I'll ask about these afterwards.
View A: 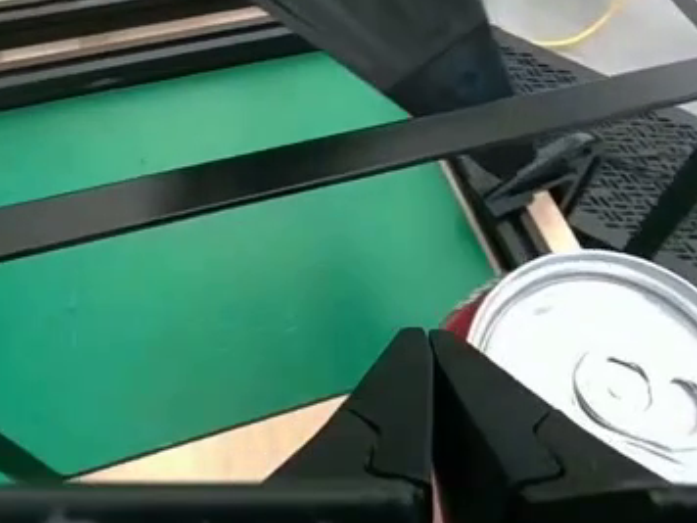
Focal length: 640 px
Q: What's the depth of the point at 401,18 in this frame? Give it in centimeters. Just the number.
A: 15.2
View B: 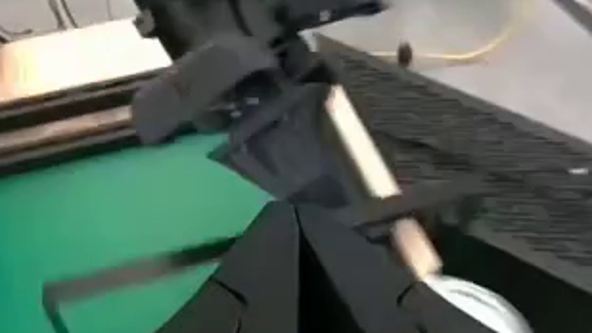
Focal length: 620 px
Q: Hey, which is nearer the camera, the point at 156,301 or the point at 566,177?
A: point at 156,301
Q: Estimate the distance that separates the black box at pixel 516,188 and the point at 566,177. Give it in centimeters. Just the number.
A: 7.4
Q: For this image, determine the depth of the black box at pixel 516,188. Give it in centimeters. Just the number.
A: 87.0
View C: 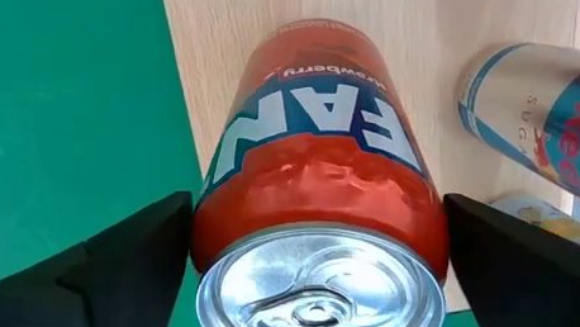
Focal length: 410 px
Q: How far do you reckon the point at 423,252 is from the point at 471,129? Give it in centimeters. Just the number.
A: 13.8
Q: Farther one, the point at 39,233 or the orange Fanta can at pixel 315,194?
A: point at 39,233
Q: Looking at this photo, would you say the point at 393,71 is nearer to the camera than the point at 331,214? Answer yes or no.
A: No
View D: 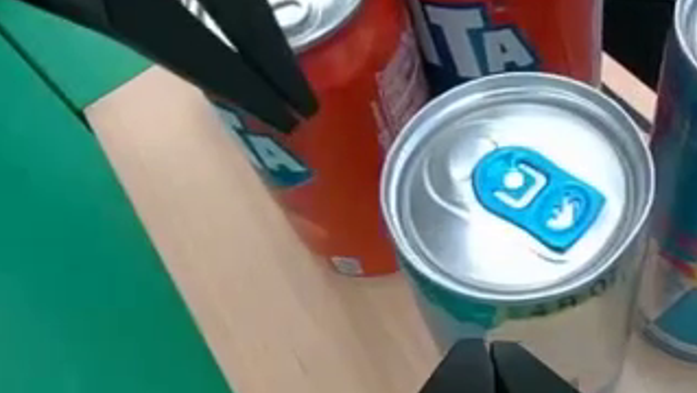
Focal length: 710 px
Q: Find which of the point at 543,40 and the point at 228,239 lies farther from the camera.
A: point at 228,239
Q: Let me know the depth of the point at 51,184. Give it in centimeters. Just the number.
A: 42.6
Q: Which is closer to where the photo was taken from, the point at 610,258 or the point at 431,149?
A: point at 610,258
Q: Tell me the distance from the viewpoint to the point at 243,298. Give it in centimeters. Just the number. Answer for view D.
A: 29.6
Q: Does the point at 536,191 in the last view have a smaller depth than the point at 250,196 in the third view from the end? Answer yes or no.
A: Yes
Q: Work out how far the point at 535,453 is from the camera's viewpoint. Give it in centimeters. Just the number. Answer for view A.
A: 6.4
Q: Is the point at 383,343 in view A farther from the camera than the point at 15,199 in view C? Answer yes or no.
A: Yes
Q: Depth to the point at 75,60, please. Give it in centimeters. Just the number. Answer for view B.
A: 58.9
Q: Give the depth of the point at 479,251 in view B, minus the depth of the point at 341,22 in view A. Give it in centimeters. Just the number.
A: 68.5
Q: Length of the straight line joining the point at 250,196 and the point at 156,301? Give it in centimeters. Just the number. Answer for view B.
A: 11.5
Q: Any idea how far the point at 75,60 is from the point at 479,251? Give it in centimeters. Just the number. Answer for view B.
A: 55.9
